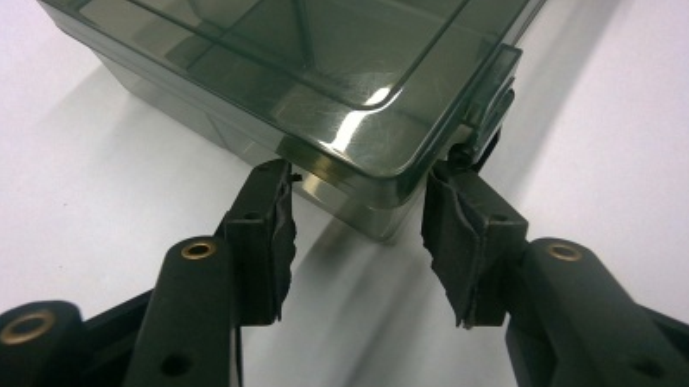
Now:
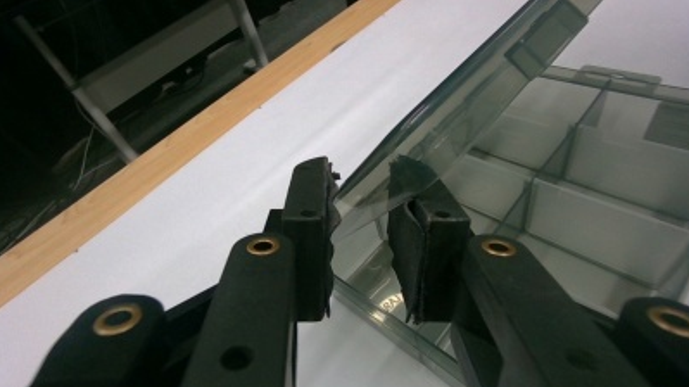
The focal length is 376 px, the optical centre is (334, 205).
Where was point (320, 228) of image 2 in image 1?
on the gripper
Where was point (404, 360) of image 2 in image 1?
[211, 149]
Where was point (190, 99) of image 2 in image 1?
out of view
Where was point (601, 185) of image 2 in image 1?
out of view
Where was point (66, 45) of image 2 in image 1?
out of view
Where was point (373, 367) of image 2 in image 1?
[170, 161]
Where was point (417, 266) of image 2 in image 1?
on the gripper
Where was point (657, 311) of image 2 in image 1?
on the gripper
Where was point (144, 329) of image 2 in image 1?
on the gripper
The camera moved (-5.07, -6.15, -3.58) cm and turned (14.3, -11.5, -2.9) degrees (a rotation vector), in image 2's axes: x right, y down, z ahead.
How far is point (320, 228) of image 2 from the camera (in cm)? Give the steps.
Same point in image 1: it moves with the camera, so can't triangulate
Depth by eye ≈ 7.8 cm
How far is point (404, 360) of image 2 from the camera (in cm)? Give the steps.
Same point in image 1: (211, 149)
Lens distortion: small
Corrected for the turn = (211, 149) rotated by (-14.3, 11.5, 2.9) degrees = (292, 240)
Parallax in y = 240 - 360 = -120 px
Pixels from centre = 240 - 205 = 35 px
Depth = (focal length * move down - pixels from centre * move ahead) / parallax = (376 * (-6.15) - 35 * (-3.58)) / (-120) = (-2312.4 - (-125.3)) / (-120) = -2187.1 / (-120) = 18.2 cm
